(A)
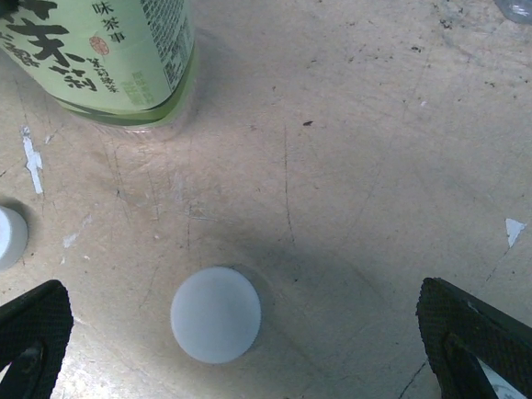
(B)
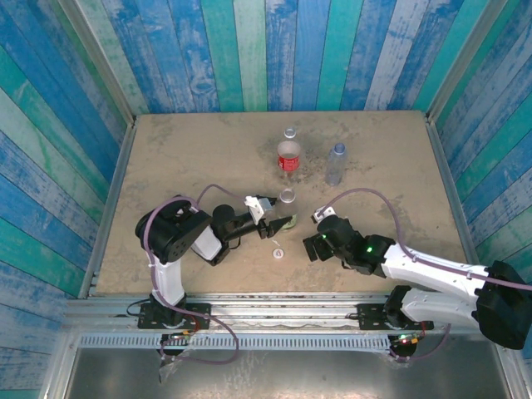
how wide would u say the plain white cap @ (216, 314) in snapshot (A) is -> ~3.9 cm
